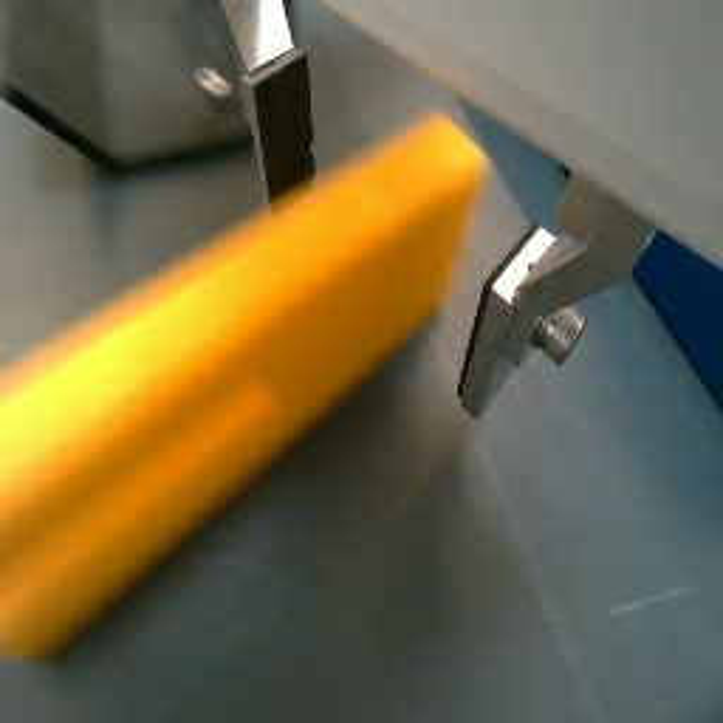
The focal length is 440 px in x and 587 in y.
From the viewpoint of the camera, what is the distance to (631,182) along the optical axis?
6.4cm

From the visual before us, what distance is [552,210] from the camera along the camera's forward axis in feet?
0.650

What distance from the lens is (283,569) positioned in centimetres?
12.6

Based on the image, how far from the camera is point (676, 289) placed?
168 mm

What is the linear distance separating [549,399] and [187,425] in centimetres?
12.2

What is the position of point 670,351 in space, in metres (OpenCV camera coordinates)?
(0.123, -0.003, 0.170)

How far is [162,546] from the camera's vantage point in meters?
0.123

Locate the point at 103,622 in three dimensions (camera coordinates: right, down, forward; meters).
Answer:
(-0.067, 0.052, 0.117)

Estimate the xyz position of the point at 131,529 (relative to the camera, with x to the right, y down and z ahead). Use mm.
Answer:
(-54, 31, 107)

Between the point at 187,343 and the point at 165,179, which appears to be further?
the point at 165,179

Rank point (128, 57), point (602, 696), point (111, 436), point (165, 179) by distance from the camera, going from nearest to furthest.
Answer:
point (111, 436)
point (602, 696)
point (165, 179)
point (128, 57)

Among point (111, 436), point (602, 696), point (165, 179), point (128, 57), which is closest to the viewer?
point (111, 436)

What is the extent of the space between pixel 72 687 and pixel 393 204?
123mm

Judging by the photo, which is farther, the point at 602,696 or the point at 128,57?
the point at 128,57

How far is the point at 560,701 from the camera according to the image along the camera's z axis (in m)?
0.117

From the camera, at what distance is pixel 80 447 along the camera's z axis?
3.28 inches

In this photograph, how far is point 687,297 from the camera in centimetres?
16.5

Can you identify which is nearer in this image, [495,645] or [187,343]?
[187,343]

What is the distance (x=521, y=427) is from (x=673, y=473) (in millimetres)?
53

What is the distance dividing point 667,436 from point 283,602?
138 mm

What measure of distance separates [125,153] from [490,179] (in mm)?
159

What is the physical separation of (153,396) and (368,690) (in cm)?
7.9

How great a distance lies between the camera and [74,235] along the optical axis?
170mm
